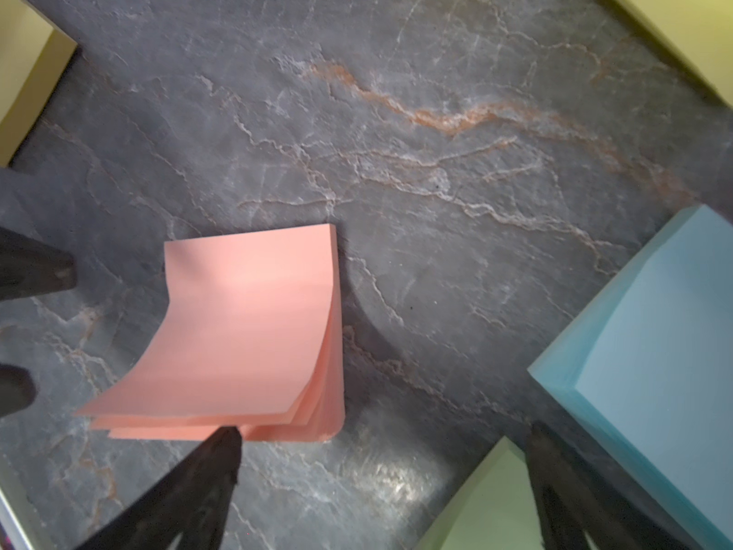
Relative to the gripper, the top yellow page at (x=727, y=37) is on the right.
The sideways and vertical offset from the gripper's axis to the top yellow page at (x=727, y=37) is 121 mm to the right and 107 mm up.
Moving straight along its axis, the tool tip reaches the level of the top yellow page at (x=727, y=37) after 68 mm.
